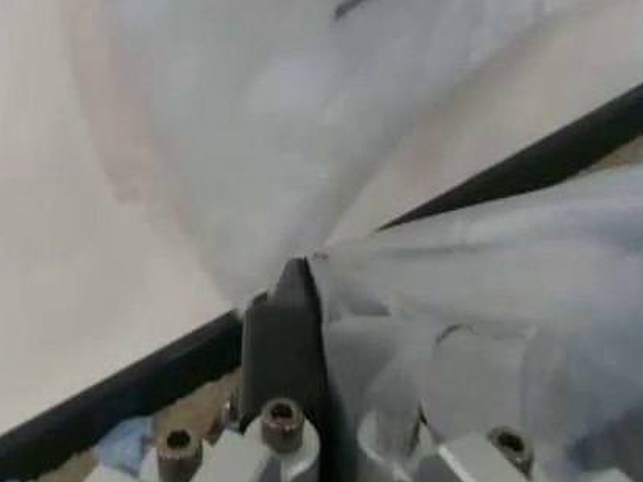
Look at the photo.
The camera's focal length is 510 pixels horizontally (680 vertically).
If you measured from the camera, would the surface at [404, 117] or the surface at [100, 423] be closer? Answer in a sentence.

Looking at the surface at [404, 117] and the surface at [100, 423], what sits nearer the lens is the surface at [404, 117].

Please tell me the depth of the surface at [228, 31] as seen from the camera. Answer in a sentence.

The camera is separated from the surface at [228, 31] by 6.9 inches.

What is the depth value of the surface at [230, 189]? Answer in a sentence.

The range from the camera to the surface at [230, 189] is 7.4 inches.

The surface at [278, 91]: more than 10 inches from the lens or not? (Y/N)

N.

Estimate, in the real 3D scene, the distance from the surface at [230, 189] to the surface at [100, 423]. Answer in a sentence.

The segment joining the surface at [230, 189] and the surface at [100, 423] has a length of 10.6 inches.

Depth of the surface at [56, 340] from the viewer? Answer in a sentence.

The distance from the camera to the surface at [56, 340] comes out to 13.0 inches.

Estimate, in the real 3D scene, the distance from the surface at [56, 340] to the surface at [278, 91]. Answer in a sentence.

The segment joining the surface at [56, 340] and the surface at [278, 91] has a length of 9.1 inches.

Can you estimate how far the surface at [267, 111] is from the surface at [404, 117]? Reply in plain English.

Straight-line distance, the surface at [404, 117] to the surface at [267, 111]: 3.3 inches.

